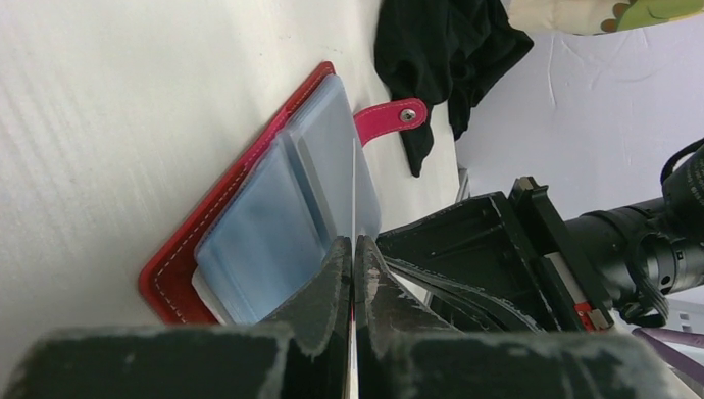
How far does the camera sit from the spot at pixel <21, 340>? roughly 9.3 cm
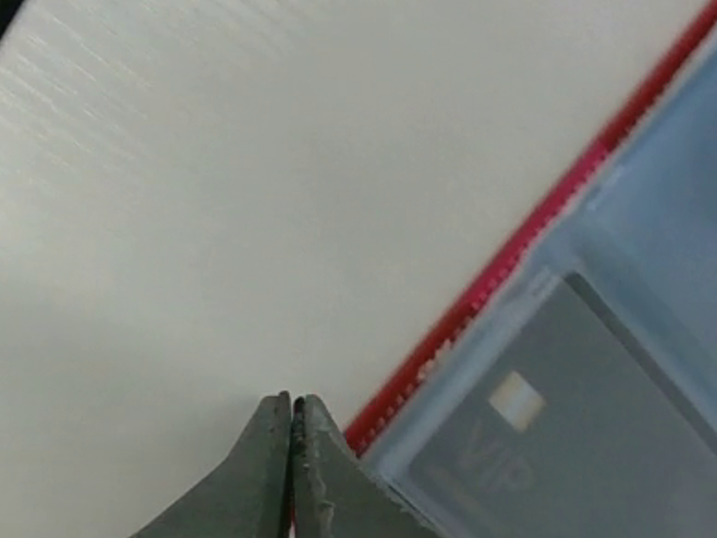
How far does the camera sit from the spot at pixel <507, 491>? roughly 16.5 cm
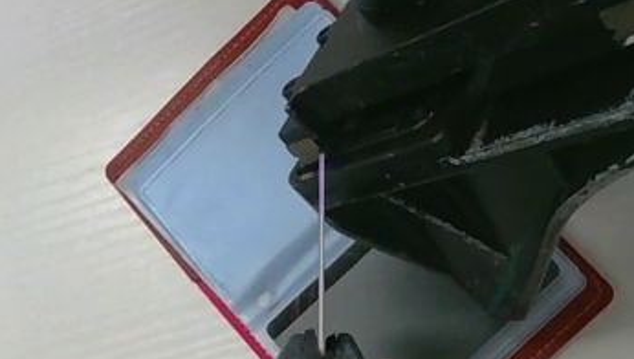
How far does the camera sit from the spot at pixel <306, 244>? roughly 27.2 cm
